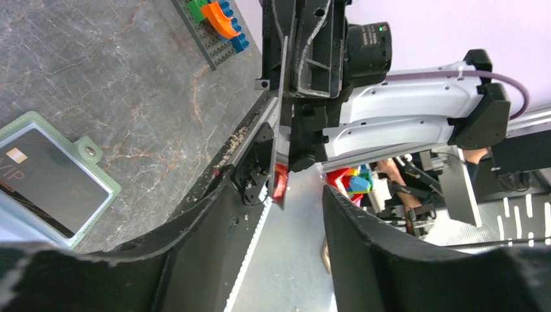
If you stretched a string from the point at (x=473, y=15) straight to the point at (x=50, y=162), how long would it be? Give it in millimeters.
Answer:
approx. 768 mm
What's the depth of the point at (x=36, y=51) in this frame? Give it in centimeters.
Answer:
approx. 25.8 cm
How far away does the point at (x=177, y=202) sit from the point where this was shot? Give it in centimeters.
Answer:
approx. 36.3 cm
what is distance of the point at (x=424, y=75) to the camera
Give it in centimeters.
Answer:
approx. 36.4 cm
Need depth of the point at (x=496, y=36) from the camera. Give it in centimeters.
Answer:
approx. 61.2 cm
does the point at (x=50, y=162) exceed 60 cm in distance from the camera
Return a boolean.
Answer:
false
